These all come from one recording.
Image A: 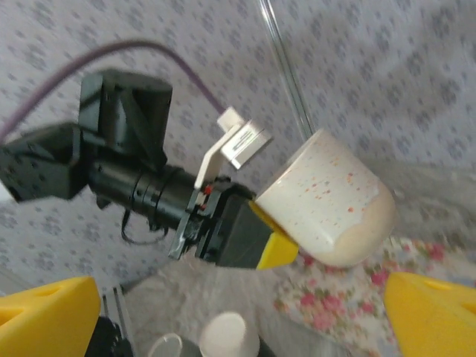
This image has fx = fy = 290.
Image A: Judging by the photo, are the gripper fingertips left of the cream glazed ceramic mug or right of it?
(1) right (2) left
2
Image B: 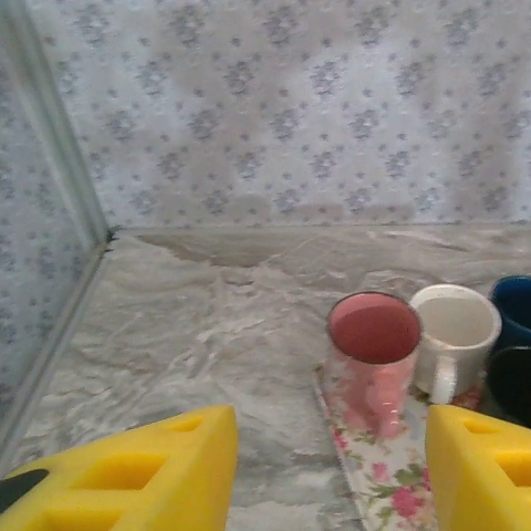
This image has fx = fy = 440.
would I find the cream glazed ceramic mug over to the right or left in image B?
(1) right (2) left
1
